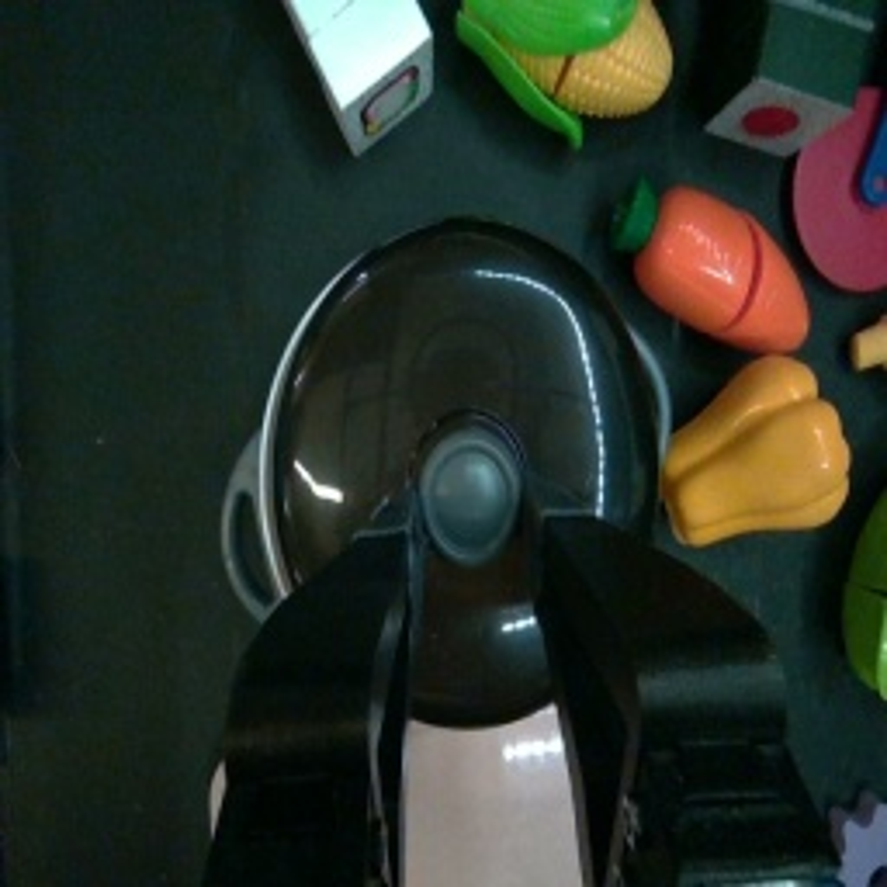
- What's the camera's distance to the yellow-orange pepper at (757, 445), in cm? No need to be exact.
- 19 centimeters.
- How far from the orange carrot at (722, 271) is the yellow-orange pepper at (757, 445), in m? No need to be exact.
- 0.05 meters.
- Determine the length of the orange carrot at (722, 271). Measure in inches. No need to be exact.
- 3 inches.
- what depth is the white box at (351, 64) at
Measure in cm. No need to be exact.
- 20 centimeters.
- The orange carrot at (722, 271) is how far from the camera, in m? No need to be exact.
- 0.20 meters.
